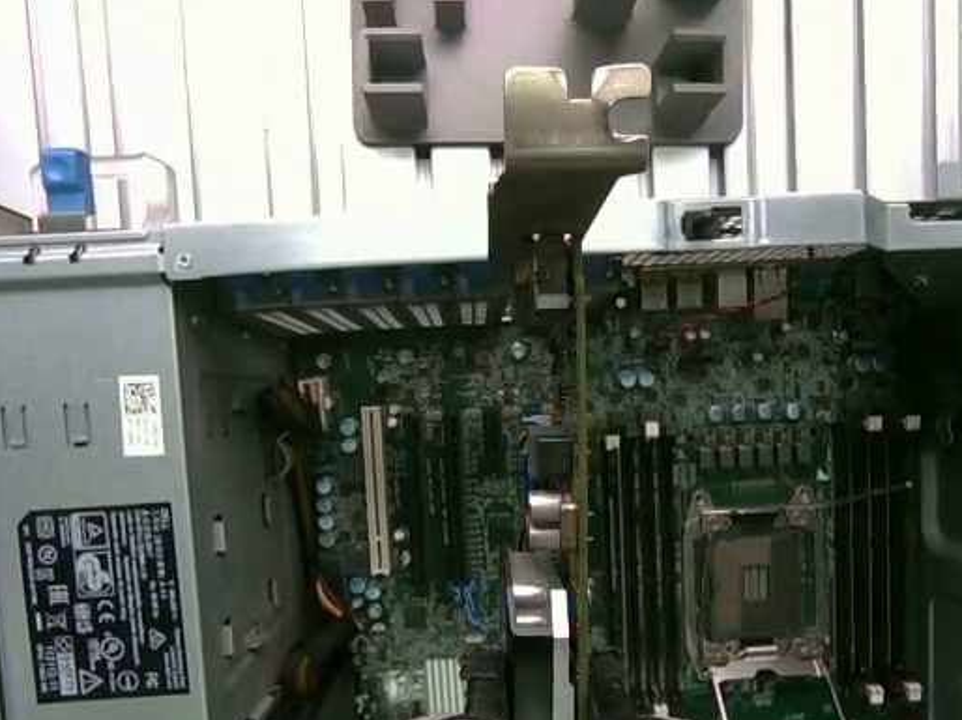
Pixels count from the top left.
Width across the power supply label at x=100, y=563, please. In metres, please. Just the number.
0.049
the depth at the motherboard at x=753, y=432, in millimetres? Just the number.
390
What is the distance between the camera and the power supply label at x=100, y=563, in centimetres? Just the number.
23.8
